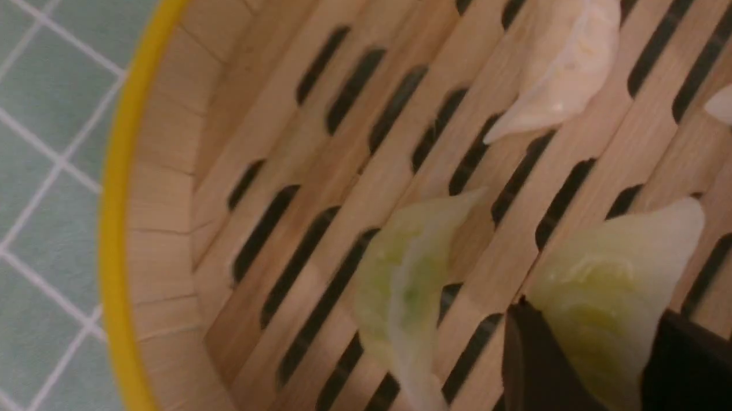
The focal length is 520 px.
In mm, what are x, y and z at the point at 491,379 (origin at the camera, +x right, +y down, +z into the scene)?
(35, 48, 144)

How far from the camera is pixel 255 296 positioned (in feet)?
0.523

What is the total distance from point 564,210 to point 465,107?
0.041 m

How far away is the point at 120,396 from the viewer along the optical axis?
18.7 centimetres

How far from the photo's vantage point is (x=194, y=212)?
0.163 metres

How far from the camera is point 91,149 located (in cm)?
19.7

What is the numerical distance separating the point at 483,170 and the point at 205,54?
87mm

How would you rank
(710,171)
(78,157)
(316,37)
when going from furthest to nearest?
(78,157)
(316,37)
(710,171)

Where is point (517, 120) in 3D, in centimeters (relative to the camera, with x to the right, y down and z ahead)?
(4.3, -2.4, 14.8)

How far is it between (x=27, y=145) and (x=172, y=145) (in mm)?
89

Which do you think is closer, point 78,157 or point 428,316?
point 428,316

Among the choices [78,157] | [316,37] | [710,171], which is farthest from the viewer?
[78,157]

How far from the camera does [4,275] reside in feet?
0.648

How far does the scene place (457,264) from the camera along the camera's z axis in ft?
0.485

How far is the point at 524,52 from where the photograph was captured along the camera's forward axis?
15.1cm

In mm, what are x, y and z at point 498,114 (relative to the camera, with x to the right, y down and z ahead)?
(38, -26, 152)

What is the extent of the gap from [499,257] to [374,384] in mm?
51

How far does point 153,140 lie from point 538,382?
112 mm

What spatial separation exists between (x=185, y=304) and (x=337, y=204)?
0.053 m

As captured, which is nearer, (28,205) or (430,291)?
(430,291)

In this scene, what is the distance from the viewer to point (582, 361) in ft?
0.350

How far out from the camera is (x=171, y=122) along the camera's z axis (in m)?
0.149

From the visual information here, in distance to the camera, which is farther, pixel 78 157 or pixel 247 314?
pixel 78 157
